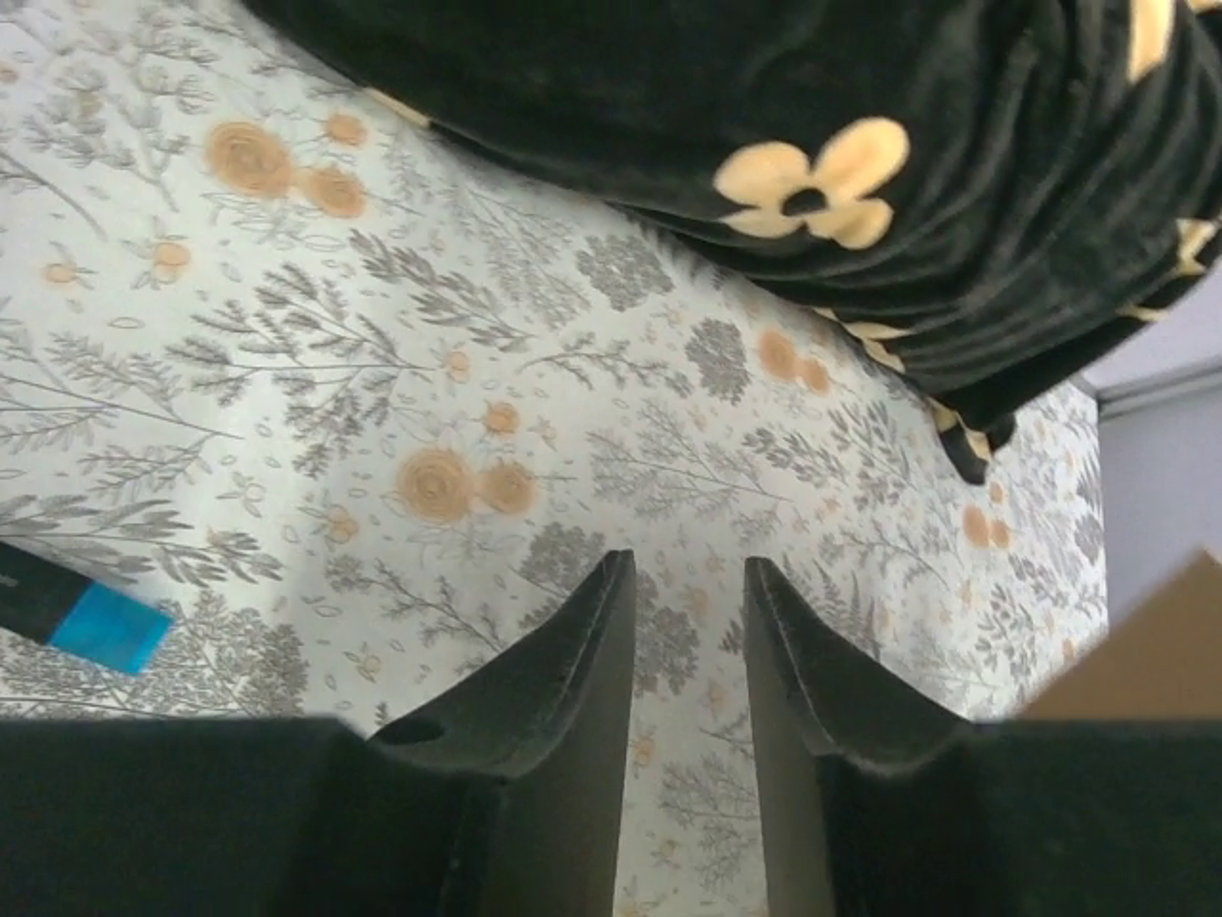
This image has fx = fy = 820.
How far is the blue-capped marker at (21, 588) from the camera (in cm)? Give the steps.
Physical size ≈ 2.6 cm
Edges: (6, 627), (35, 556)
Apparent size = sqrt((35 - 6)^2 + (627 - 556)^2) = 77 px
Depth = focal length * physical size / apparent size = 820 * 2.6 / 77 = 27.7 cm
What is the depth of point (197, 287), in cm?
36.9
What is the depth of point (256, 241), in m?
0.391
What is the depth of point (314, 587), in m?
0.373
